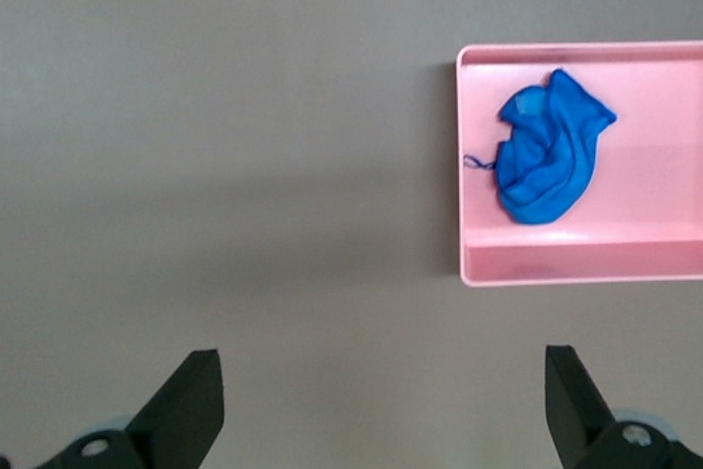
[request] Bucketing x into two bins where bin 0 is the right half, which does the pink bin @ (676, 204) fall in, column 1 or column 0?
[reply] column 0
[request] Scanning sideways across the image, starting from which edge, right or left, would the pink bin @ (676, 204) turn up sooner?
[reply] right
